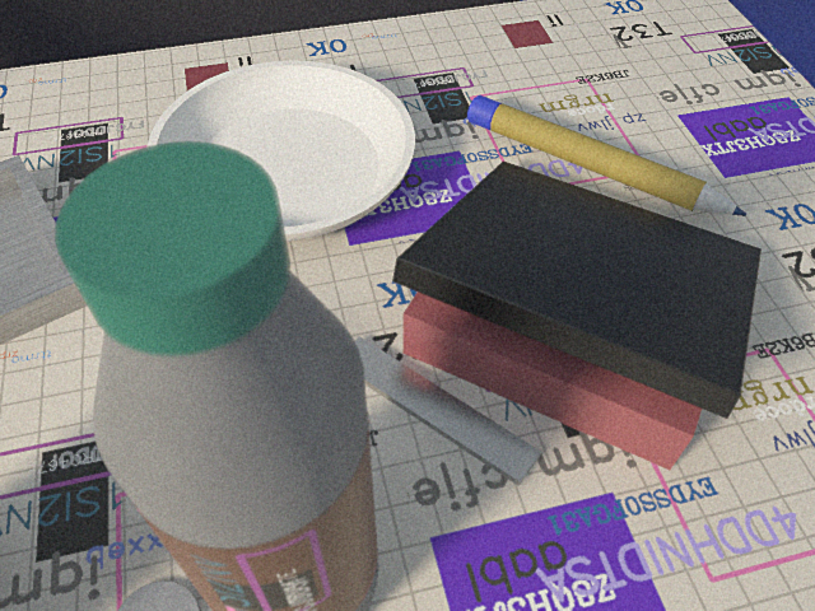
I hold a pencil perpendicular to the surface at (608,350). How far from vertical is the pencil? approx. 70°
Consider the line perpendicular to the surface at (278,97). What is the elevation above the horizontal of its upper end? approx. 47°
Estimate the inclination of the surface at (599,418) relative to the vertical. approx. 0°
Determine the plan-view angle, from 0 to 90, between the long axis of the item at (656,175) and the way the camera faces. approx. 58°
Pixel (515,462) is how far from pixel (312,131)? approx. 187 mm
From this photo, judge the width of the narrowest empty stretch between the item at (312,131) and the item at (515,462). approx. 46 mm
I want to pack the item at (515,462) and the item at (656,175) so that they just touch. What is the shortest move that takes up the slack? approx. 130 mm
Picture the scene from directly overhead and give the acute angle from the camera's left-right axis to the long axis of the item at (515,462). approx. 37°
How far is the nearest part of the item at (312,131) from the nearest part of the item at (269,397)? approx. 97 mm
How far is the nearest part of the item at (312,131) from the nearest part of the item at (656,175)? approx. 33 mm
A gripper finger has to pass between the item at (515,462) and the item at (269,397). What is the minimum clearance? approx. 38 mm
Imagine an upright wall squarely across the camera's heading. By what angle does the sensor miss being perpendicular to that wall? approx. 38°
